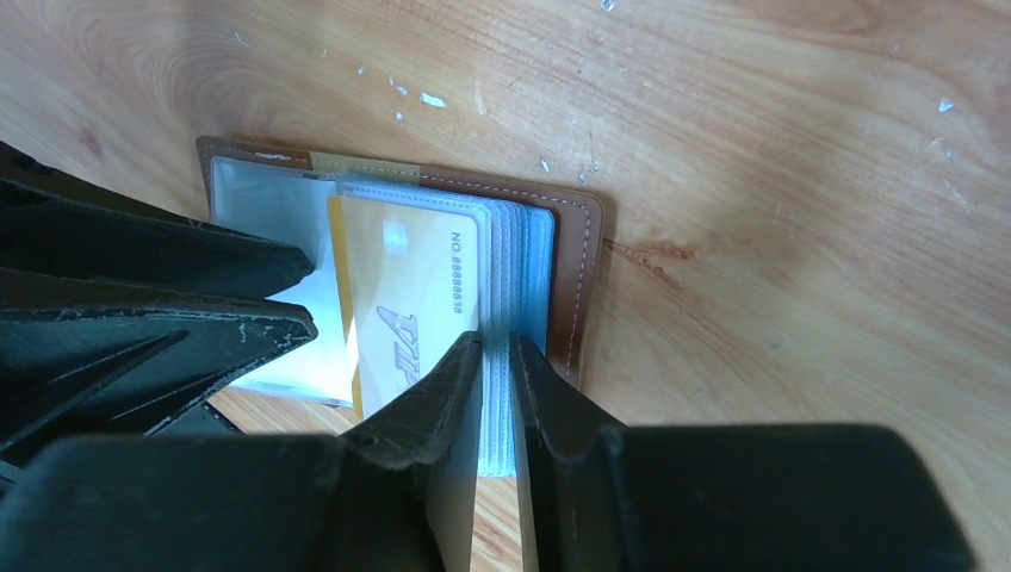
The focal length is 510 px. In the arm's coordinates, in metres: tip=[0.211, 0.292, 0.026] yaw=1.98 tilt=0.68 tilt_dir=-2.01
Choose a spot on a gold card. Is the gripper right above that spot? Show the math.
Gold card: at (405, 247)
Going straight down, the gripper lands at: (504, 323)
Error right in the picture ~ -0.026 m
Error up in the picture ~ 0.026 m
Picture right, in the arm's axes = (cos(yaw), sin(yaw)) = (cos(1.98), sin(1.98)) = (-0.398, 0.917)
Picture up, in the arm's axes = (-sin(yaw), cos(yaw)) = (-0.917, -0.398)
Move = error right * picture right + error up * picture up = -0.026 * (-0.398, 0.917) + 0.026 * (-0.917, -0.398) = (-0.013, -0.034) m
New position = tip + move = (0.211, 0.292) + (-0.013, -0.034) = (0.198, 0.258) m
Distance to move = sqrt((-0.013)**2 + (-0.034)**2) = 0.036 m
Lined up (within 0.02 m)? 0.036 >= 0.02, so no
